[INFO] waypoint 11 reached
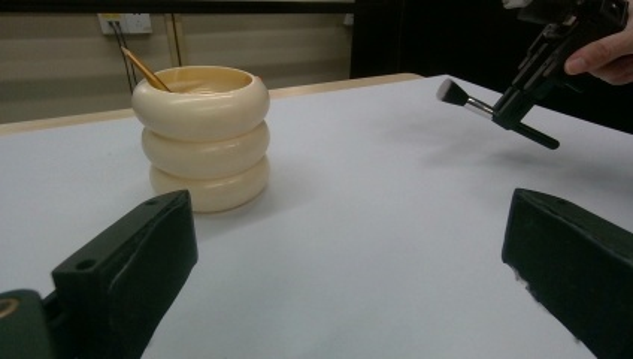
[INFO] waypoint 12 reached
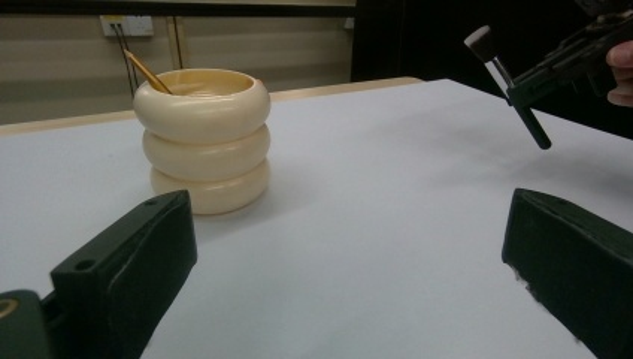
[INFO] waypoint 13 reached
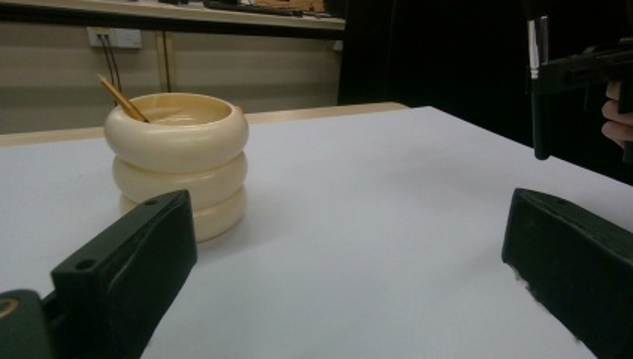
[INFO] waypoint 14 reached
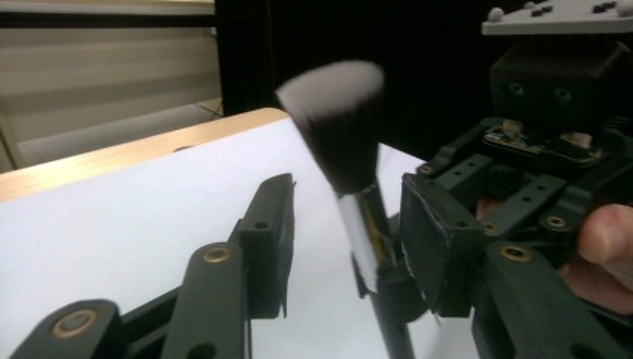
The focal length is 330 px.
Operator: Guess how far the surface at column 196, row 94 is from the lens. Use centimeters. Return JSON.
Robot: {"result_cm": 174.2}
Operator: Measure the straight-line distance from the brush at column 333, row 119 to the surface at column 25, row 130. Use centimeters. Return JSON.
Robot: {"result_cm": 157.8}
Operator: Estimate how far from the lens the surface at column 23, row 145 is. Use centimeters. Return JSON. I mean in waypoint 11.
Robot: {"result_cm": 34.1}
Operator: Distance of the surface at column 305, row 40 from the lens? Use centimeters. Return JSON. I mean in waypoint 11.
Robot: {"result_cm": 174.3}
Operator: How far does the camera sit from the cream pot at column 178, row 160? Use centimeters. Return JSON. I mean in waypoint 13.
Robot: {"result_cm": 21.9}
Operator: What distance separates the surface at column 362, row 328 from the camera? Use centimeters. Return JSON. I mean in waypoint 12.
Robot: {"result_cm": 19.5}
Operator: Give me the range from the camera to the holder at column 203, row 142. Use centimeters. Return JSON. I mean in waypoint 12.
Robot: {"result_cm": 23.2}
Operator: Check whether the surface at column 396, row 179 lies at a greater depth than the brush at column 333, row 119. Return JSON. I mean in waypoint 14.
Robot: {"result": true}
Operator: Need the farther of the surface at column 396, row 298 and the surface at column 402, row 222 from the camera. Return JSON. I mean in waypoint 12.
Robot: {"result": "surface at column 402, row 222"}
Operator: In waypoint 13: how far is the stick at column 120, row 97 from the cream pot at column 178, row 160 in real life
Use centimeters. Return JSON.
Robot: {"result_cm": 6.4}
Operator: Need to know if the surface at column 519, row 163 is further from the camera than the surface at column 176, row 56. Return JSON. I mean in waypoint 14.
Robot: {"result": false}
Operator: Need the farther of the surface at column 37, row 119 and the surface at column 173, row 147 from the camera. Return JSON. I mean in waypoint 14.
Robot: {"result": "surface at column 37, row 119"}
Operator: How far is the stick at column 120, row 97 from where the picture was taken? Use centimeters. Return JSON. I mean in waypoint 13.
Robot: {"result_cm": 22.7}
